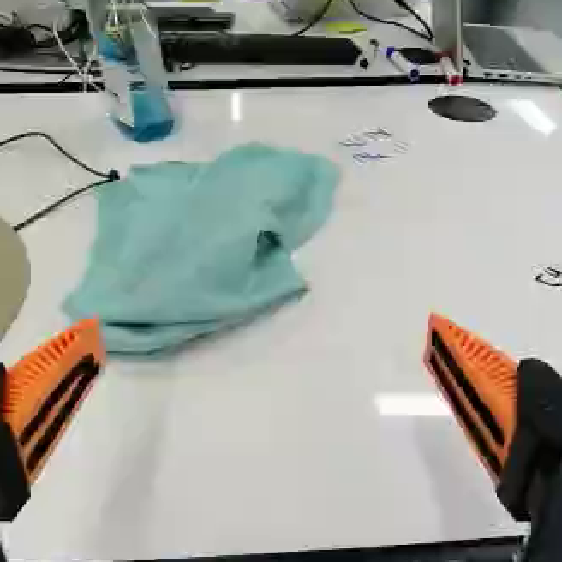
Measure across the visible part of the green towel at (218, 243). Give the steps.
Real size ≈ 20.7 cm
Opposite edges: (86, 271), (323, 222)
Size in pixels = √((323 − 86)² + (271 − 222)²) = 242 px
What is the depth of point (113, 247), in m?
0.340
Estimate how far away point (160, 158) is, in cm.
47.9
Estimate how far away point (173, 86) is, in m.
0.662
